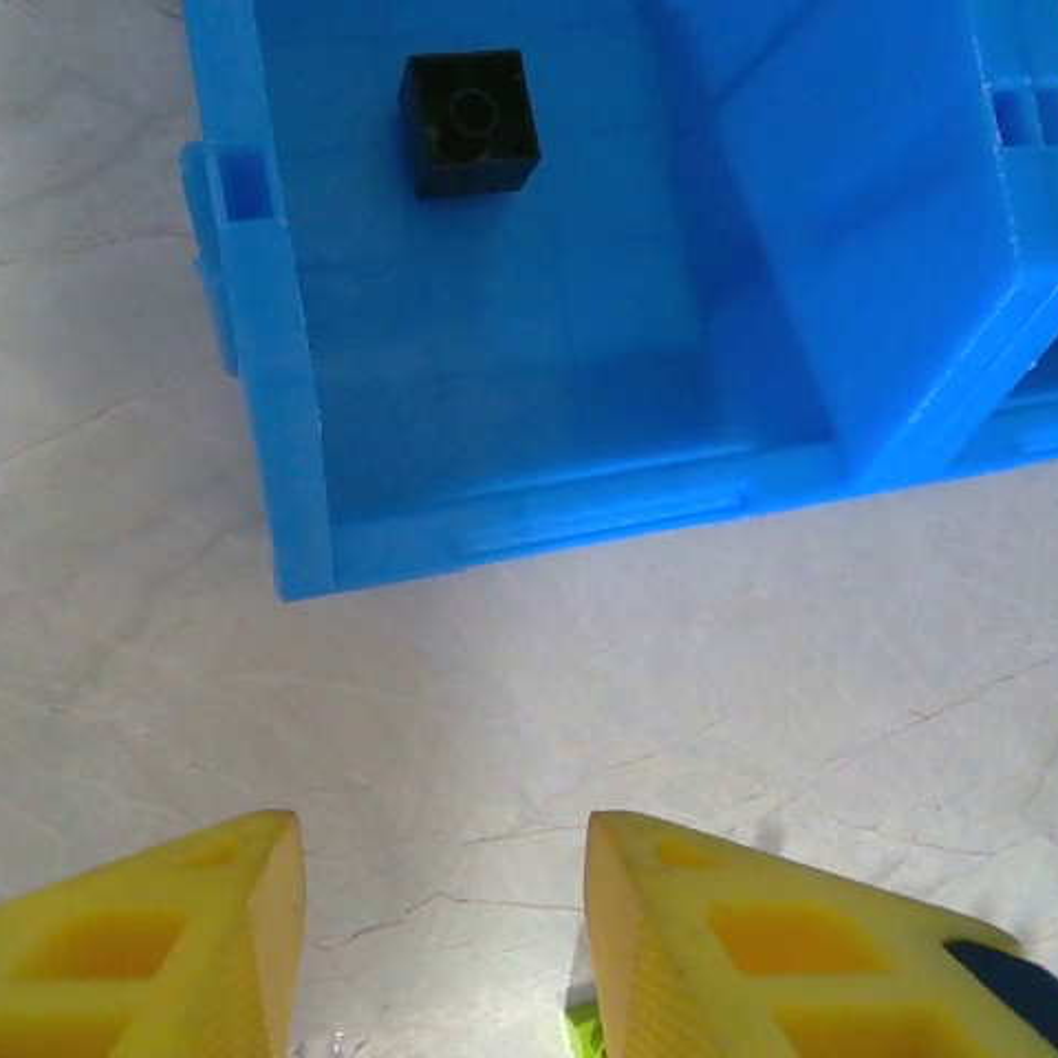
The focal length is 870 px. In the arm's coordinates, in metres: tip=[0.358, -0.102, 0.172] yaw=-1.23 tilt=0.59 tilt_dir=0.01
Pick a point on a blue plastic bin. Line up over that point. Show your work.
Blue plastic bin: pixel (790, 258)
Spot straight below the gripper: (326, 713)
Offset right in the image: about 0.114 m
Offset up in the image: about 0.116 m
Image right, in the arm's axes = (cos(yaw), sin(yaw)) = (cos(-1.23), sin(-1.23)) = (0.334, -0.942)
Image up, in the arm's axes = (-sin(yaw), cos(yaw)) = (0.942, 0.334)
Move = offset right * image right + offset up * image up = 0.114 * (0.334, -0.942) + 0.116 * (0.942, 0.334) = (0.147, -0.069) m
Goal = tip + move = (0.358, -0.102) + (0.147, -0.069) = (0.505, -0.171) m
Length of the move = sqrt(0.147^2 + (-0.069)^2) = 0.162 m
Lined up before moving (within 0.02 m)? 0.162 >= 0.02, so no
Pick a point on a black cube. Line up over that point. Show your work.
Black cube: pixel (466, 109)
Spot straight below the gripper: (326, 713)
Offset right in the image: about 0.035 m
Offset up in the image: about 0.164 m
Image right, in the arm's axes = (cos(yaw), sin(yaw)) = (cos(-1.23), sin(-1.23)) = (0.334, -0.942)
Image up, in the arm's axes = (-sin(yaw), cos(yaw)) = (0.942, 0.334)
Move = offset right * image right + offset up * image up = 0.035 * (0.334, -0.942) + 0.164 * (0.942, 0.334) = (0.166, 0.022) m
Goal = tip + move = (0.358, -0.102) + (0.166, 0.022) = (0.524, -0.080) m
Length of the move = sqrt(0.166^2 + 0.022^2) = 0.167 m
Lined up before moving (within 0.02 m)? 0.167 >= 0.02, so no
